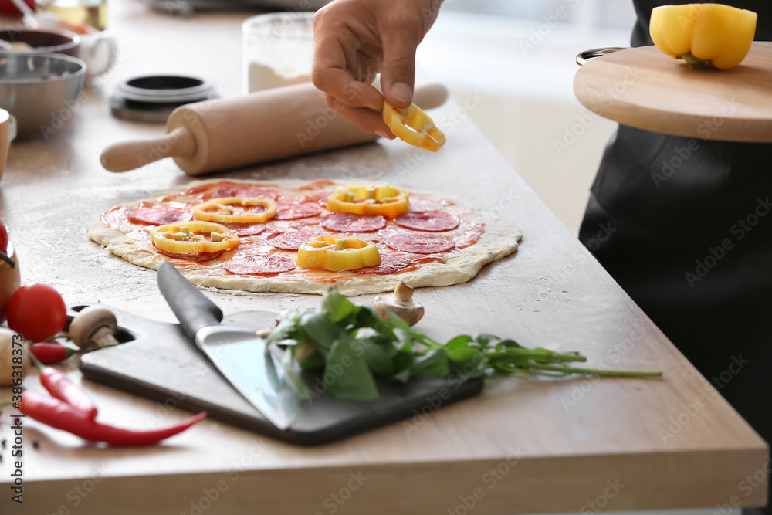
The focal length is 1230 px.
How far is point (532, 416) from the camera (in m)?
0.785
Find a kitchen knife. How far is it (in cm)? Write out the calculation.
Location: (229, 349)
Edges: (158, 267), (292, 420)
Size in the image = √((292 - 158)² + (420 - 267)²) = 203 px
Actual size ≈ 13.3 cm
Distance = focal length · actual size / size in the image = 1230 · 13.3 / 203 = 80.6 cm
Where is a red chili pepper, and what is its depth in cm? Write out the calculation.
Location: (92, 427)
Edges: (21, 410), (204, 418)
Size in the image = √((204 - 21)² + (418 - 410)²) = 183 px
Actual size ≈ 11.1 cm
Distance = focal length · actual size / size in the image = 1230 · 11.1 / 183 = 74.6 cm
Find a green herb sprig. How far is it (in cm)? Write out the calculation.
Location: (403, 353)
Edges: (270, 340), (659, 374)
Size in the image = √((659 - 270)² + (374 - 340)²) = 390 px
Actual size ≈ 24.6 cm
Distance = focal length · actual size / size in the image = 1230 · 24.6 / 390 = 77.6 cm
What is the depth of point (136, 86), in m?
1.466
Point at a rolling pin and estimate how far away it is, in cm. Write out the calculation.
Location: (252, 131)
Edges: (101, 157), (446, 96)
Size in the image = √((446 - 101)² + (157 - 96)²) = 350 px
Actual size ≈ 35.3 cm
Distance = focal length · actual size / size in the image = 1230 · 35.3 / 350 = 124.1 cm
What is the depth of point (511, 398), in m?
0.802
